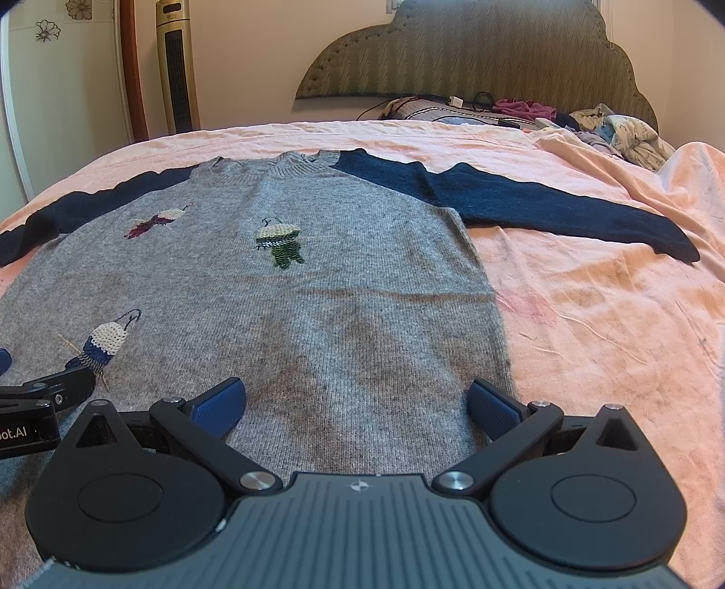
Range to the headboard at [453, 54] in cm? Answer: Around 108.8 centimeters
